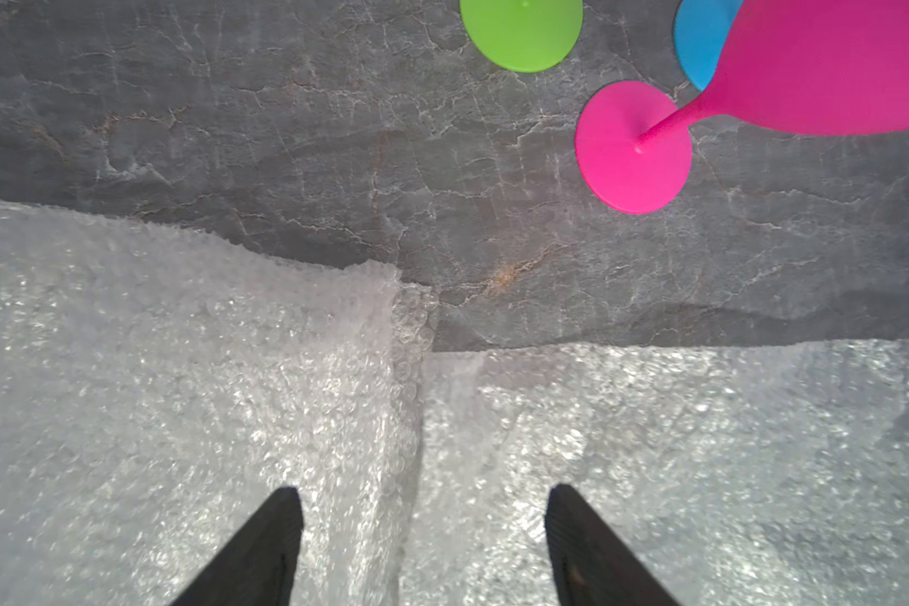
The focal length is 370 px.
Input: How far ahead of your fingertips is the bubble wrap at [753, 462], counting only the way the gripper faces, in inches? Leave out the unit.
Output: 3.9
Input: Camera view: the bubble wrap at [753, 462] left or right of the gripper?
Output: right
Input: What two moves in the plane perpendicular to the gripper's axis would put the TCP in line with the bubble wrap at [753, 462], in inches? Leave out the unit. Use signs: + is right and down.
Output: (8.3, 3.9)
